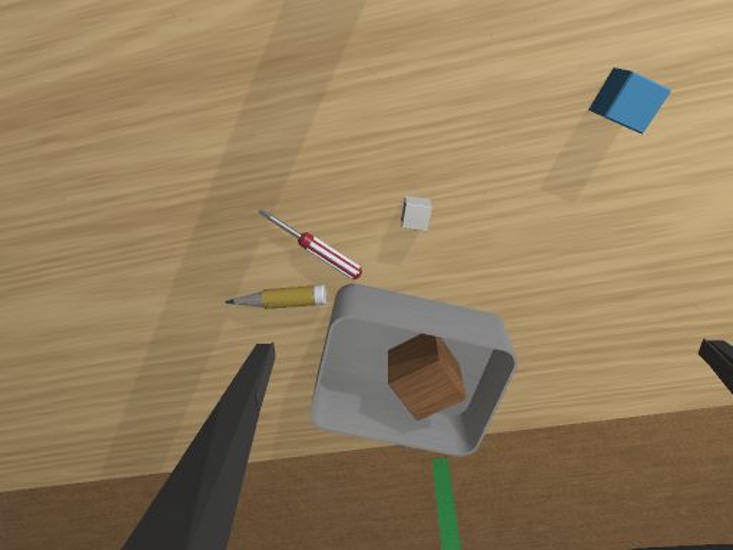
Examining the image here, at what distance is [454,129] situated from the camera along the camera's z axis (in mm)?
371

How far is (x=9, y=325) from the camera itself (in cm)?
47.4

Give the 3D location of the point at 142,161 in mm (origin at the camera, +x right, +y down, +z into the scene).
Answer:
(-183, -93, 392)

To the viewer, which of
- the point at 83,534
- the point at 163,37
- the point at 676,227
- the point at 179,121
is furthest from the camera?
the point at 83,534

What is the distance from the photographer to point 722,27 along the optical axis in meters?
0.333

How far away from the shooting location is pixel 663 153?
1.229 feet

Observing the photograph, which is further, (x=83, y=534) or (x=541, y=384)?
(x=83, y=534)

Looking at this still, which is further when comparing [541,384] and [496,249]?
[541,384]

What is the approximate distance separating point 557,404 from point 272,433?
1.008 feet

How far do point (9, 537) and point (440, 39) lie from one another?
275.1cm

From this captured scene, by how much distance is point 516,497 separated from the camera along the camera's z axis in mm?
1878

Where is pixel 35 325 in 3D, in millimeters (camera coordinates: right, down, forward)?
(-328, 50, 473)

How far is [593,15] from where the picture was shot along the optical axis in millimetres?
332

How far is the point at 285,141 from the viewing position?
0.380 metres

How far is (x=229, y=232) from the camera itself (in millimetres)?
419

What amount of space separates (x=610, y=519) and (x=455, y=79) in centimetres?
213.2

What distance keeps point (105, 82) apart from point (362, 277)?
0.256 metres
